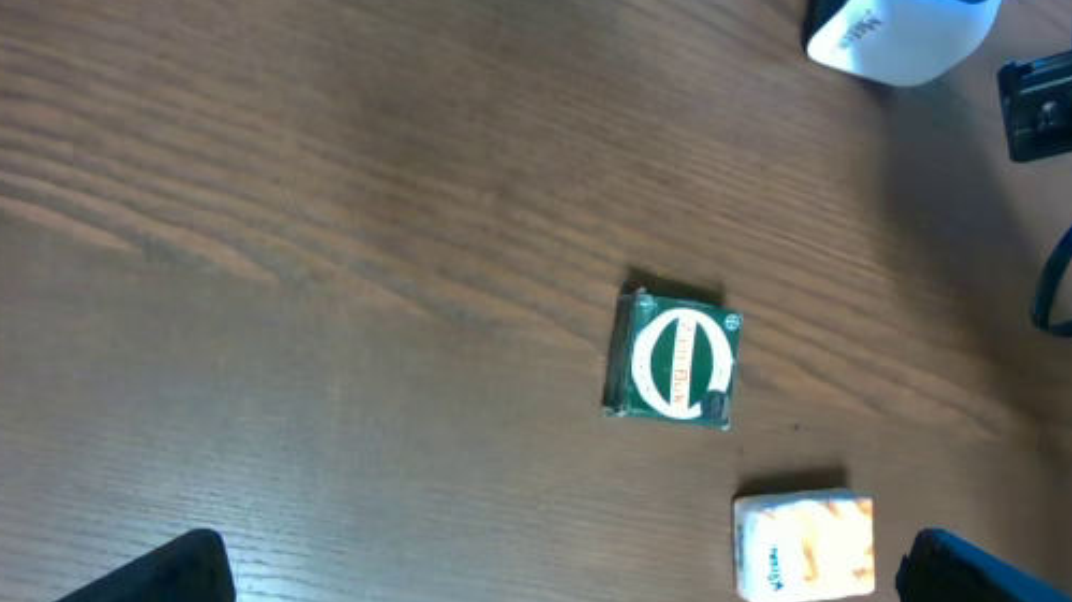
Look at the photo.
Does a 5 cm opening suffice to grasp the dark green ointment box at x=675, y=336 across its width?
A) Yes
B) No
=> B
